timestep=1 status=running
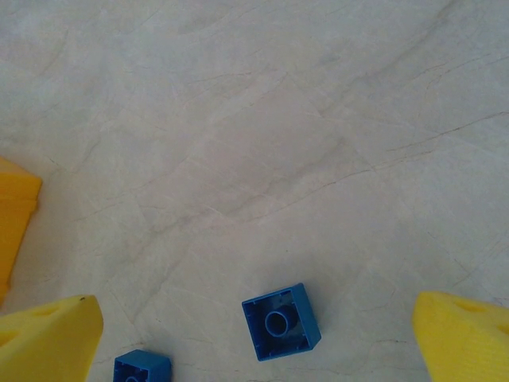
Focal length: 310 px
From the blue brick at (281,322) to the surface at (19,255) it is 11 inches.
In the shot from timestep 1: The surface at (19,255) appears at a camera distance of 12 inches.
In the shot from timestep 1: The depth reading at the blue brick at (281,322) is 7 inches.
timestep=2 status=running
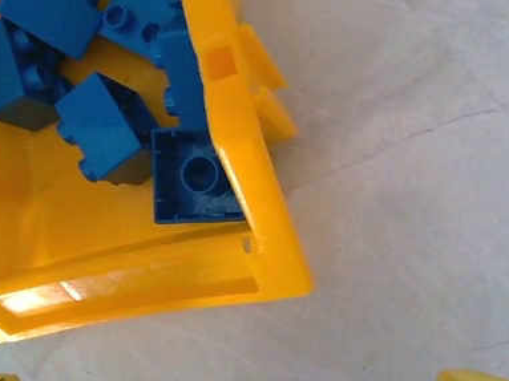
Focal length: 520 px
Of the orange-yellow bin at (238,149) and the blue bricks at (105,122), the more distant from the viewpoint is the blue bricks.
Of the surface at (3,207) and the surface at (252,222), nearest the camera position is the surface at (252,222).
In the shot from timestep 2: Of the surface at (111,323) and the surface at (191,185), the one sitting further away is the surface at (111,323).
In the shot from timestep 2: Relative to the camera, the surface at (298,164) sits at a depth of 7 inches.
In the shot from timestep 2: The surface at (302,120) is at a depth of 7 inches.
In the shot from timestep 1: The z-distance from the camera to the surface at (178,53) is 10 inches.
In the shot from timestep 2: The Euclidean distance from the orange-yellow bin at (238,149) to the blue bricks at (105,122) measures 3 inches.
